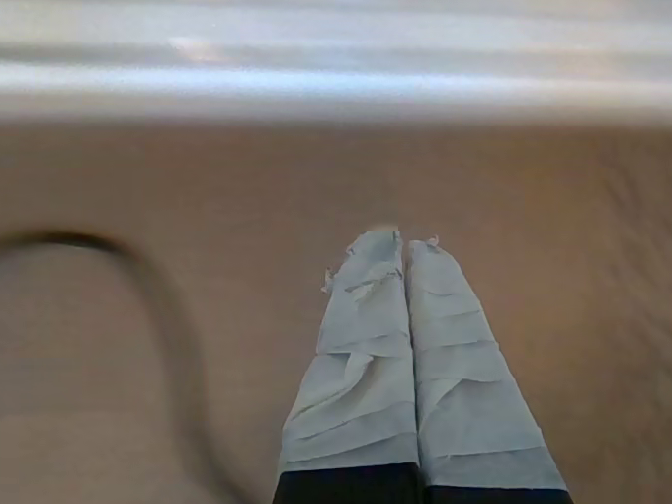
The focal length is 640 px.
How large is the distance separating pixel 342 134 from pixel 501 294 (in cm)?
19.2

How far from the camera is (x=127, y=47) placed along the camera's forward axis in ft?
1.424

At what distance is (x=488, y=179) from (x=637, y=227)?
14.4 centimetres

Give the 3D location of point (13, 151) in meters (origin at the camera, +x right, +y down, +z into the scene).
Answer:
(-0.247, -0.077, 0.495)

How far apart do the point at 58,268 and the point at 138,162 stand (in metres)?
0.104

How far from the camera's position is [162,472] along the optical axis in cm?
52.4

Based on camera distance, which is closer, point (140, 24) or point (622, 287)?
point (140, 24)

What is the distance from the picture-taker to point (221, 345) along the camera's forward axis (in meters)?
0.525

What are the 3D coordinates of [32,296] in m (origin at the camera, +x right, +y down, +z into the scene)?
(-0.238, 0.035, 0.503)

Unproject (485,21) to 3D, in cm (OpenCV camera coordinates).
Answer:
(10.5, -16.3, 46.3)

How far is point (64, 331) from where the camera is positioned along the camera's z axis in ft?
1.665

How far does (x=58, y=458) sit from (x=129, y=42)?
32.6cm

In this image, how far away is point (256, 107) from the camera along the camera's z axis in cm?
46.7

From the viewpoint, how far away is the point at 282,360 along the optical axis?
53.2cm

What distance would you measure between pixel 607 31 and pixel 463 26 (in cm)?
10.8

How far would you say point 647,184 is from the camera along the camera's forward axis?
56.7 cm

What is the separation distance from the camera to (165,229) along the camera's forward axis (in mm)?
514

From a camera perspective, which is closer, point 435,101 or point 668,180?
point 435,101

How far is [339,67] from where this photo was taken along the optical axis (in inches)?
17.81

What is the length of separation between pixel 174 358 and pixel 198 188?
0.138m

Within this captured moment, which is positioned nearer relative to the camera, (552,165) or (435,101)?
(435,101)
